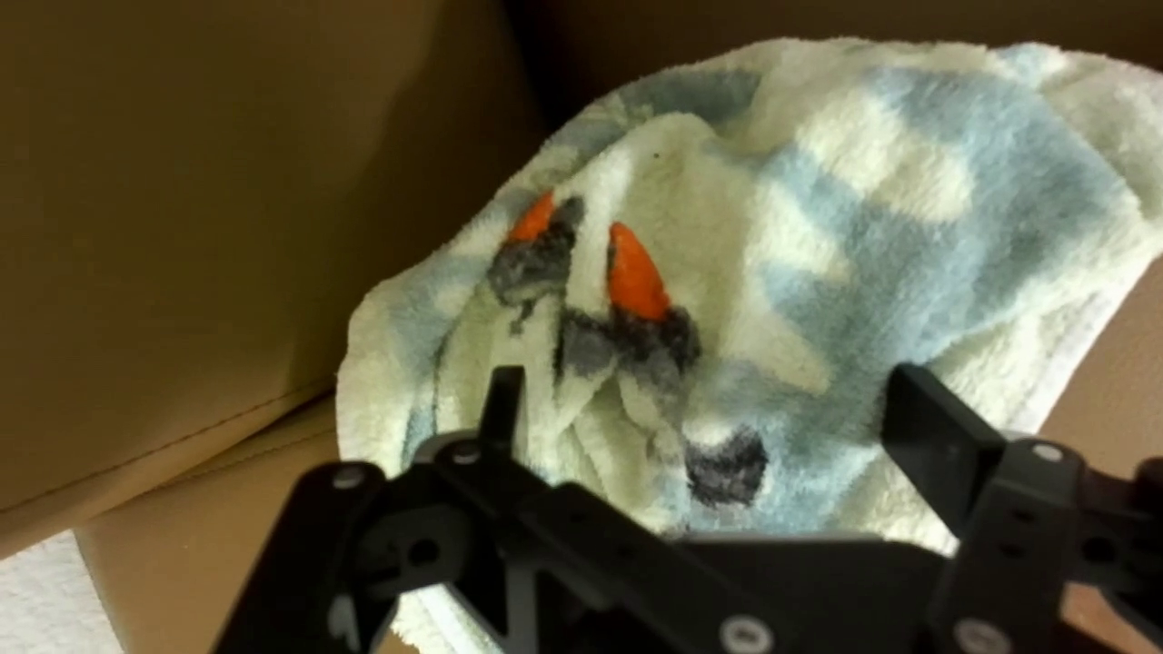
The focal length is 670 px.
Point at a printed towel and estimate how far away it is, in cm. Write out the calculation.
Pixel: (773, 272)
Opposite edges: (427, 257), (1118, 307)
Span in pixels = √((1118 − 427)² + (307 − 257)²) = 693 px
Real span ≈ 16.7 cm
Depth = focal length × real span ÷ span in pixels = 670 × 16.7 ÷ 693 = 16.1 cm
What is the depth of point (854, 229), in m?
0.15
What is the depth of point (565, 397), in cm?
17.3
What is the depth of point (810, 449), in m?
0.16
